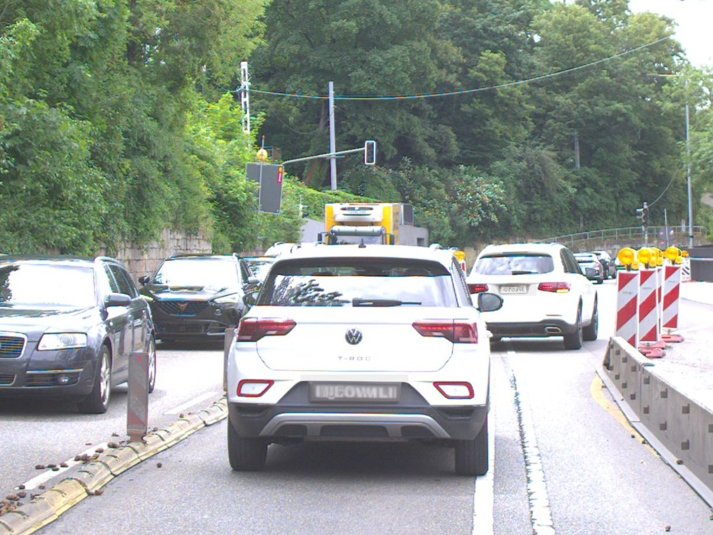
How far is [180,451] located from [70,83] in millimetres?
20456

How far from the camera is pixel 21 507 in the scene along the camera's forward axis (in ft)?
38.8

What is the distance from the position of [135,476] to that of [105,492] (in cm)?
77

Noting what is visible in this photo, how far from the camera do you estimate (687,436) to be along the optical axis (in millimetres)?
15172

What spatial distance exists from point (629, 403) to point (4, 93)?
13270 millimetres

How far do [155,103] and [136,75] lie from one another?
1936 mm

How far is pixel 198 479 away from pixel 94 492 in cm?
148

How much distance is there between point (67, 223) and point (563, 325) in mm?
10316

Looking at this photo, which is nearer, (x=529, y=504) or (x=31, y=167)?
(x=529, y=504)

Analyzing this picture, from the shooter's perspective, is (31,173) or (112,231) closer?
(31,173)

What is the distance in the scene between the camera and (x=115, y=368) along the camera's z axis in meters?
18.5

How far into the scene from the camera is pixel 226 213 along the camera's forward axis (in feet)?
183

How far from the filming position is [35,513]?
1127 cm

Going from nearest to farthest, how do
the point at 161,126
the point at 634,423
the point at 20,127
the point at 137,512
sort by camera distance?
the point at 137,512 < the point at 634,423 < the point at 20,127 < the point at 161,126

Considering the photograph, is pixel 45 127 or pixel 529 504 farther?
pixel 45 127

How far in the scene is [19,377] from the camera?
1815 centimetres

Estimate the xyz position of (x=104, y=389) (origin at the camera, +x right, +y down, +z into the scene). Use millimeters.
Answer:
(-2258, 1081, 18225)

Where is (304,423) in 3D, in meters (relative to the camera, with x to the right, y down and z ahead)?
(-0.33, 0.97, 12.72)

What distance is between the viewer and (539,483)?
541 inches

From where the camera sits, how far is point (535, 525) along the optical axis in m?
11.6

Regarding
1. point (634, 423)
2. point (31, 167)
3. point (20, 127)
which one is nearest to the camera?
point (634, 423)

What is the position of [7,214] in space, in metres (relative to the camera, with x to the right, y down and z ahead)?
(-5.03, -0.76, 29.33)

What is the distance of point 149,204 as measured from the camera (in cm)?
4561
